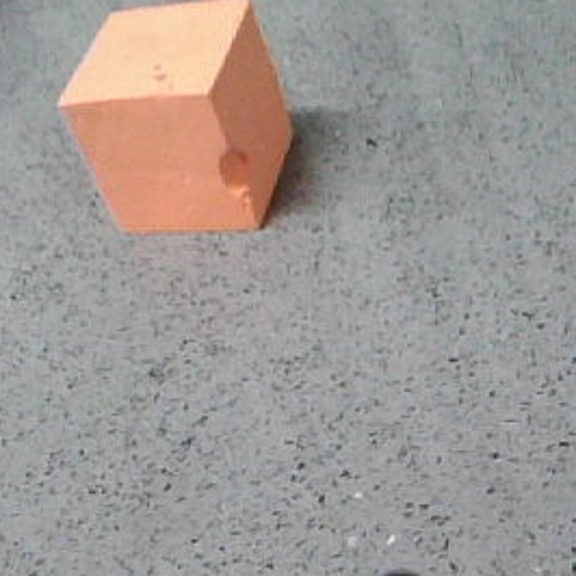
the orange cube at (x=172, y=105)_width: 8.3 centimetres
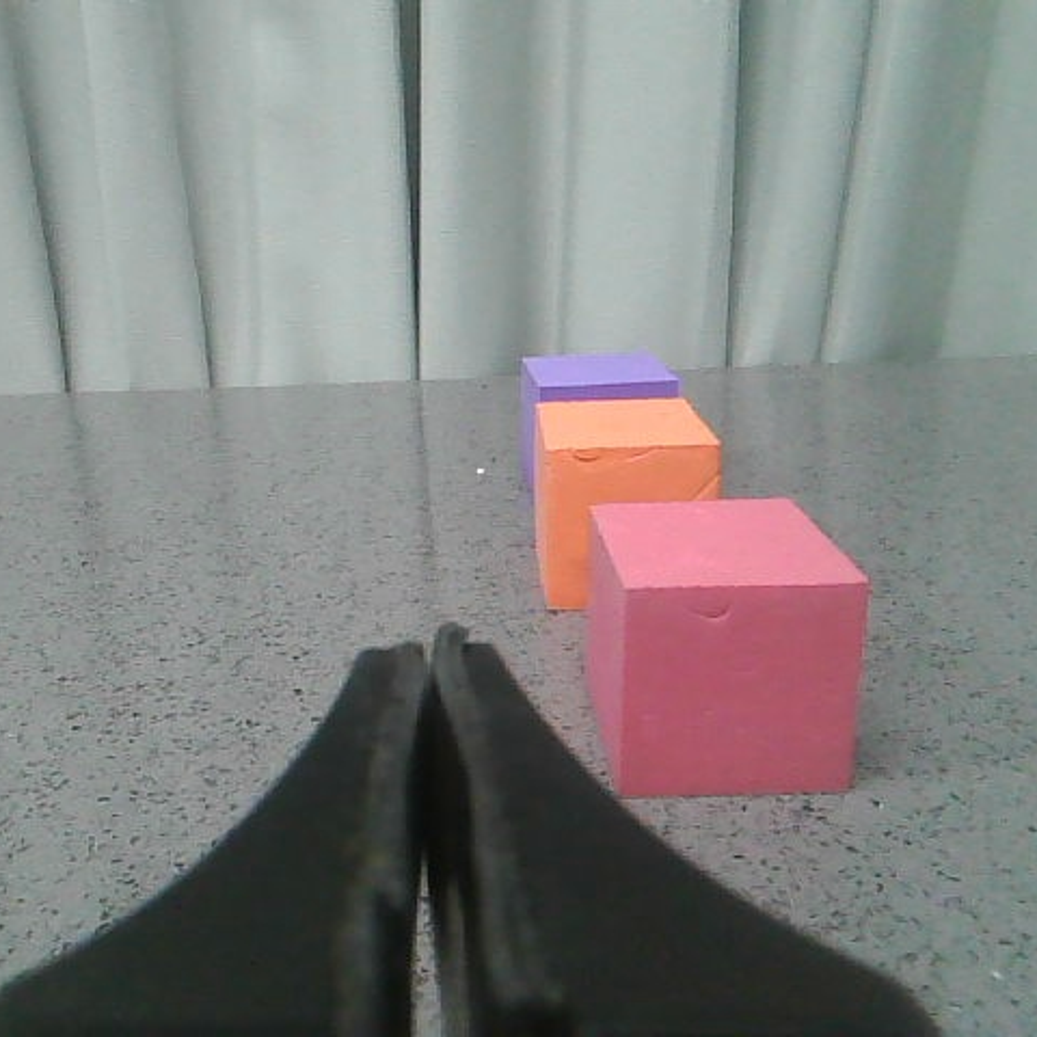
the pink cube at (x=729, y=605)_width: 7.5 centimetres
